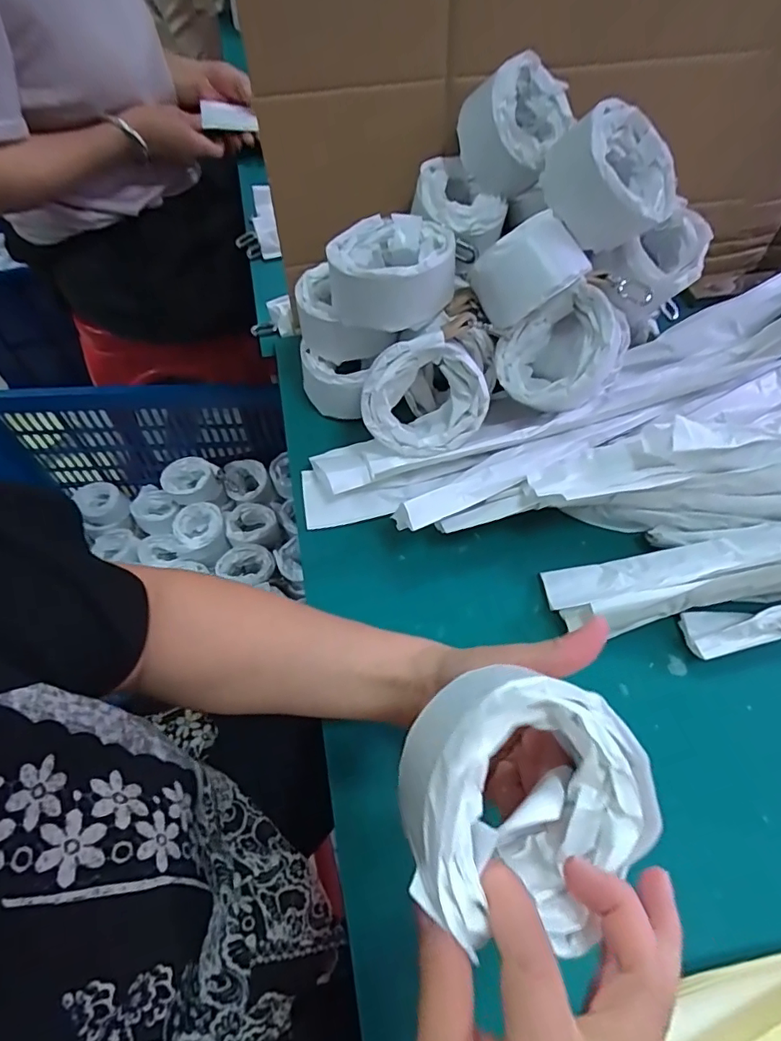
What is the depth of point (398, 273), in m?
0.391
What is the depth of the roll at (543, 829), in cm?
22.3
